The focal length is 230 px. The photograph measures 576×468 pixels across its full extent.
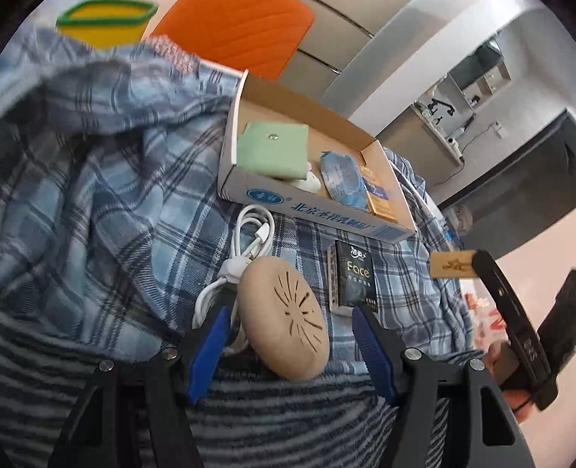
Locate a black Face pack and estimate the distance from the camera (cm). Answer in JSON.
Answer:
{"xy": [356, 279], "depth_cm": 19.2}

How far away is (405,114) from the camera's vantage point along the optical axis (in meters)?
1.191

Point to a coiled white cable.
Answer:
(249,237)

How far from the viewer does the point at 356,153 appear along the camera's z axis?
366mm

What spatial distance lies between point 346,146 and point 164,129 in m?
0.280

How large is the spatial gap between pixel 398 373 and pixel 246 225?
0.149 meters

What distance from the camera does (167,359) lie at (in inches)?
2.54

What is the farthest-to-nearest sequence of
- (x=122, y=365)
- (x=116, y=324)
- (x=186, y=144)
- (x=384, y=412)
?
(x=186, y=144)
(x=384, y=412)
(x=116, y=324)
(x=122, y=365)

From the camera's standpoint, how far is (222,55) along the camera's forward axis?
1.402ft

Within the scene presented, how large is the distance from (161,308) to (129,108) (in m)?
0.147

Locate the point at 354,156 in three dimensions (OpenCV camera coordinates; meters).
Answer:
(0.108, -0.127, 0.357)

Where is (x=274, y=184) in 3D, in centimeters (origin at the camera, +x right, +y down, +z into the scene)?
(-1.0, -3.7, 17.4)

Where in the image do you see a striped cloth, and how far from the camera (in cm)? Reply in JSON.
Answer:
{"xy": [272, 427], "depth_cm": 8.2}

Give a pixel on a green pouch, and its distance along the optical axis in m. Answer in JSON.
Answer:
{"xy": [272, 150], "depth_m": 0.210}

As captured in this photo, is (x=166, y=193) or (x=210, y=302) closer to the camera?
(x=210, y=302)

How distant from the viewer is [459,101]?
4.434 feet

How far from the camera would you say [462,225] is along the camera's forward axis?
1942 mm

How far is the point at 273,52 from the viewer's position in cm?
41.9

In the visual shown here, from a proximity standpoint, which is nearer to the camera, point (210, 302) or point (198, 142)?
point (210, 302)

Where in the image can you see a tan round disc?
(284, 317)

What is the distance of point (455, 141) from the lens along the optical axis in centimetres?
150.6

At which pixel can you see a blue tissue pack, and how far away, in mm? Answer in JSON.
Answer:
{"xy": [341, 180], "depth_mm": 261}

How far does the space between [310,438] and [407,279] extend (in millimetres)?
242
